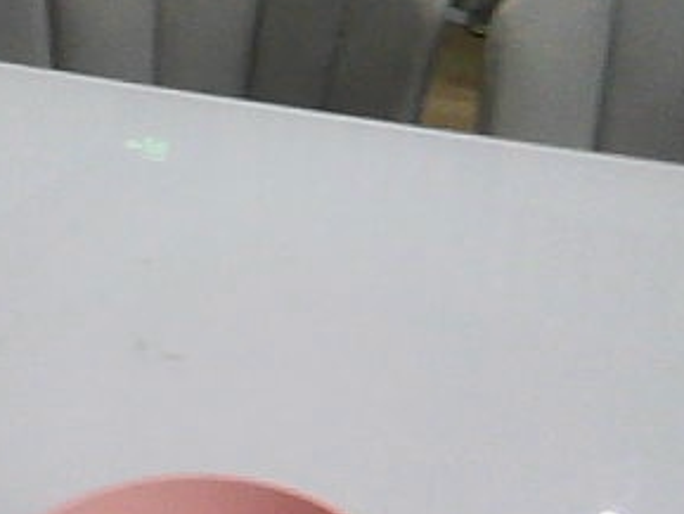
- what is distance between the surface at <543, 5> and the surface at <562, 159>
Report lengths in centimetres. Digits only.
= 35.4
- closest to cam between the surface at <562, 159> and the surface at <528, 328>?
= surface at <528, 328>
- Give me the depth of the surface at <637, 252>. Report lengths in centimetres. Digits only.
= 71.3
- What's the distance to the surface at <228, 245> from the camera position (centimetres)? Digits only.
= 68.6
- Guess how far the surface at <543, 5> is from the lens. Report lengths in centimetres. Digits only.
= 115.0
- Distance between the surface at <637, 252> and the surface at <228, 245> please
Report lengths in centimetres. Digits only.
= 24.4
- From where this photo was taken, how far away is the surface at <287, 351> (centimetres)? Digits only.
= 58.0
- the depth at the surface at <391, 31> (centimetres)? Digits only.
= 121.9
